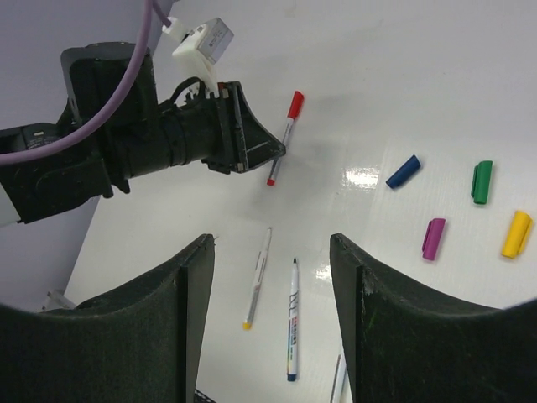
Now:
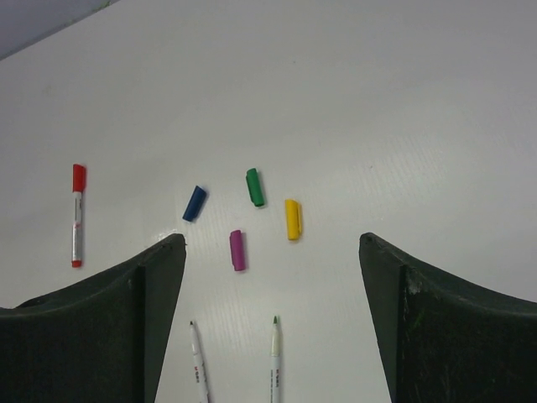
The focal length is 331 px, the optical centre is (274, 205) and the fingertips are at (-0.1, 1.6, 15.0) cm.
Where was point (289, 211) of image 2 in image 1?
[515, 225]
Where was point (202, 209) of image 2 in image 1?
[409, 181]
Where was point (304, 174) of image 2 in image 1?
out of view
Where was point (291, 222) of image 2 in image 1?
[513, 238]
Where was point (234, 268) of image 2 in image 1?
[423, 254]
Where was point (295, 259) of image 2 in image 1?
[499, 276]
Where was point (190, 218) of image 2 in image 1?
[392, 185]
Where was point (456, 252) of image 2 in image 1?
out of view
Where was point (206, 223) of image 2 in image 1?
[409, 197]
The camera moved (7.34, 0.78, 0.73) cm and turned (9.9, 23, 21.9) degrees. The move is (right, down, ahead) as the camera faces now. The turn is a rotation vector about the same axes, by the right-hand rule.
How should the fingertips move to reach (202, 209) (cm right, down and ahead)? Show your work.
In image 1: (409, 181)
Lens distortion: small
With the camera's turn undone = (409, 181) rotated by (-9.9, -23, -21.9) degrees = (265, 217)
Shift in x = 265 − 202 = 63 px
Pixels from centre = 265 − 274 = -9 px
Depth = (focal length × move right − pixels from centre × move ahead) ÷ shift = (331 × 7.34 − (-9) × 0.73) ÷ 63 = (2429.54 − (-6.57)) ÷ 63 = 2436.11 ÷ 63 = 38.7 cm
Right of the camera = (x − centre x) × depth ÷ focal length = (202 − 274) × 38.7 ÷ 331 = -8.4 cm
Down from the camera = (y − centre y) × depth ÷ focal length = (209 − 205) × 38.7 ÷ 331 = 0.5 cm
Offset = (right, down, depth) − fingertips = (-8.4, 0.5, 38.7) − (-0.1, 1.6, 15.0) = (-8.3, -1.1, 23.7) cm
Would the fingertips close on that exact spot? no
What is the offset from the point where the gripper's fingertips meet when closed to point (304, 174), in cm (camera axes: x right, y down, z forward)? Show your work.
In image 1: out of view, so can't triangulate
Depth by eye ≈ 35.2 cm
Right of the camera = (x − centre x) × depth ÷ focal length = (304 − 274) × 35.2 ÷ 331 = 3.2 cm
Down from the camera = (y − centre y) × depth ÷ focal length = (174 − 205) × 35.2 ÷ 331 = -3.3 cm
Offset = (right, down, depth) − fingertips = (3.2, -3.3, 35.2) − (-0.1, 1.6, 15.0) = (3.3, -4.9, 20.2) cm
Would the fingertips close on that exact spot? no
